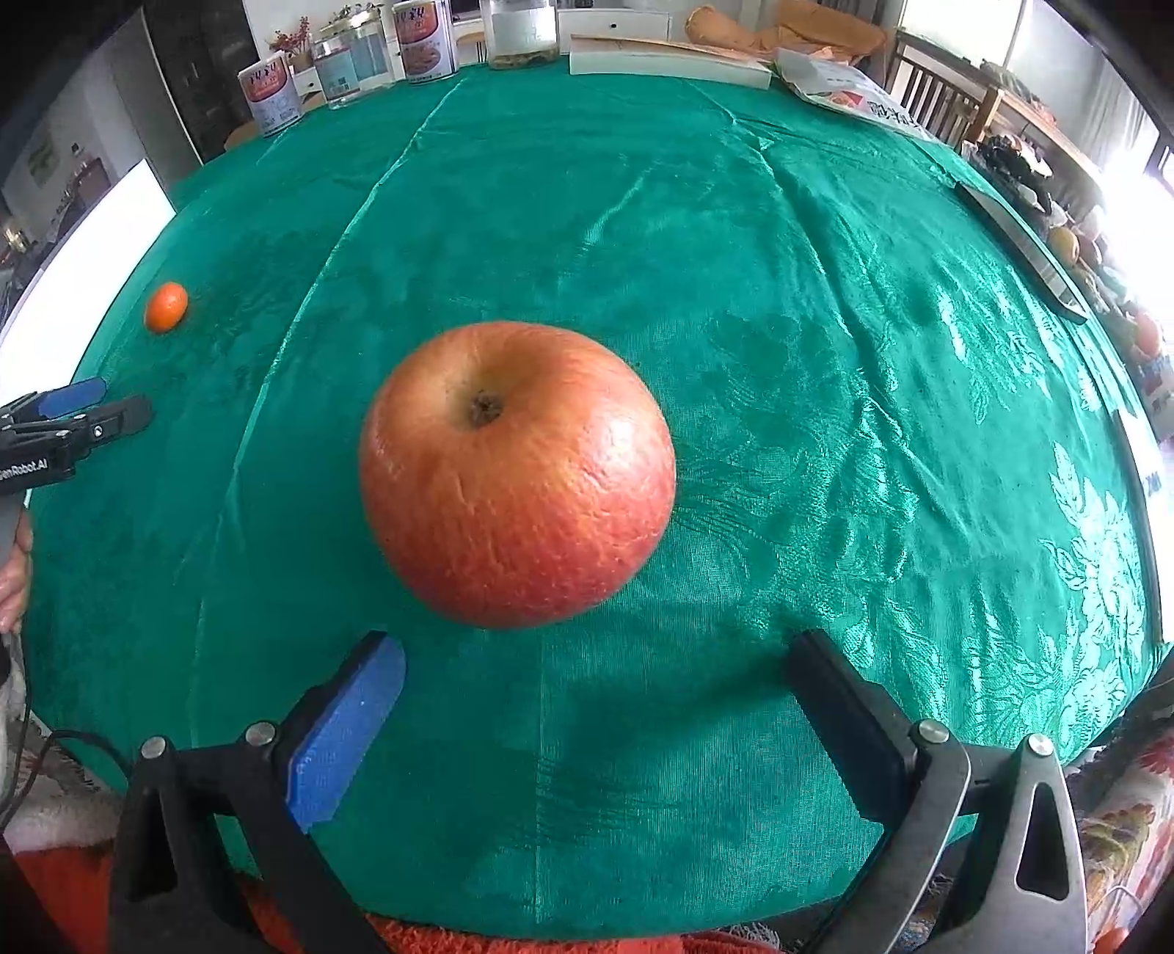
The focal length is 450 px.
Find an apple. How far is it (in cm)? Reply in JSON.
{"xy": [519, 465], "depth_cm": 6.9}
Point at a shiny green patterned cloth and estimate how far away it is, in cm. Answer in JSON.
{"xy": [902, 475], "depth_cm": 12.8}
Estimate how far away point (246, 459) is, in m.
0.132
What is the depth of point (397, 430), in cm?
7.4
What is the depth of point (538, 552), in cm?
7.0
